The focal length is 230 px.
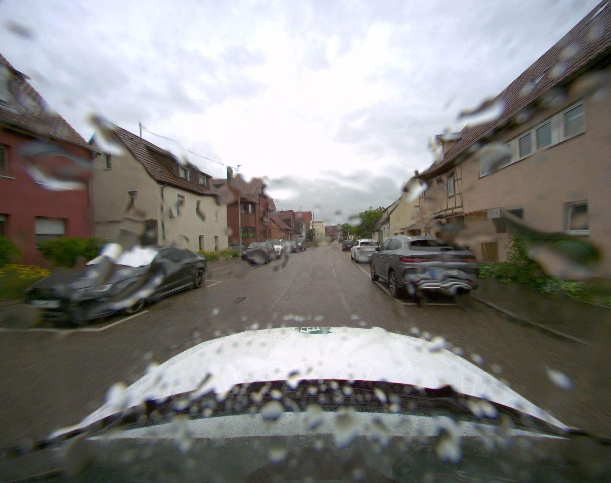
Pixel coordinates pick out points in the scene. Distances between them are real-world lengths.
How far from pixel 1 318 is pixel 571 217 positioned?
46.3ft

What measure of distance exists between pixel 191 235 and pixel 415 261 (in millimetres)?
16752

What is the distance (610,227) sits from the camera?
5.66 meters

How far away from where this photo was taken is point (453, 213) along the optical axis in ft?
44.4

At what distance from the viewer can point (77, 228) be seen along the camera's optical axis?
9.89 metres

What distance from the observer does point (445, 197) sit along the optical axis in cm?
1451

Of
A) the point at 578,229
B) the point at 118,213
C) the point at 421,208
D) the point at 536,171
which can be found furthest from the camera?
the point at 421,208

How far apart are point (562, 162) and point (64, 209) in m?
17.9

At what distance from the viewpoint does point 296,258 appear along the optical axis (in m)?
19.7

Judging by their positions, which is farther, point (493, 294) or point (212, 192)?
point (212, 192)

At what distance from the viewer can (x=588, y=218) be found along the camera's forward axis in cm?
616

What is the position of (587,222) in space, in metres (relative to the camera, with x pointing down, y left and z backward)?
(-0.48, -7.53, -6.19)

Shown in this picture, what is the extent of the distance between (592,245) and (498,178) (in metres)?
4.43

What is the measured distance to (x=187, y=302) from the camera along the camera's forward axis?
18.9 ft

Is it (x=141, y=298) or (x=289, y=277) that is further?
(x=289, y=277)

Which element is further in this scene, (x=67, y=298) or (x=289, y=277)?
(x=289, y=277)

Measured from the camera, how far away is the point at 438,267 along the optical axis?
5268mm

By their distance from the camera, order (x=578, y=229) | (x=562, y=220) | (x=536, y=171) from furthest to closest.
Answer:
(x=536, y=171)
(x=562, y=220)
(x=578, y=229)

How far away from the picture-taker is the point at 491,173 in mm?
9971

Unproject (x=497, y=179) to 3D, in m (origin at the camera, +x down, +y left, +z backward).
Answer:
(-2.52, -7.89, -9.60)

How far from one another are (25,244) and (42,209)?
140cm

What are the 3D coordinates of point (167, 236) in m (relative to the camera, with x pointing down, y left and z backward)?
(-0.21, 9.34, -15.06)

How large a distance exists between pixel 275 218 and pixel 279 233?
5165 millimetres
